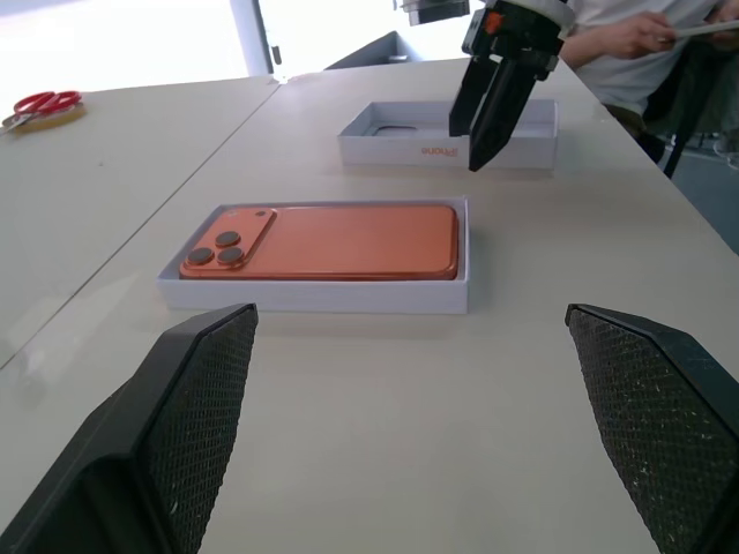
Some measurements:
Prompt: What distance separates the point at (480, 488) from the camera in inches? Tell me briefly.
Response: The scene depth at the point at (480, 488) is 6.3 inches.

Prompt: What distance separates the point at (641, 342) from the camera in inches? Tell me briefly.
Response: The scene depth at the point at (641, 342) is 3.0 inches.

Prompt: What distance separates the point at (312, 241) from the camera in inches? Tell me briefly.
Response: The scene depth at the point at (312, 241) is 10.8 inches.

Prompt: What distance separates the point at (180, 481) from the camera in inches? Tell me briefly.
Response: The scene depth at the point at (180, 481) is 2.6 inches.

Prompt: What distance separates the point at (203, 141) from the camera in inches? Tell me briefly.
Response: The scene depth at the point at (203, 141) is 20.1 inches.

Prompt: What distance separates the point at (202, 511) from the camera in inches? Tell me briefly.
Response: The scene depth at the point at (202, 511) is 2.8 inches.

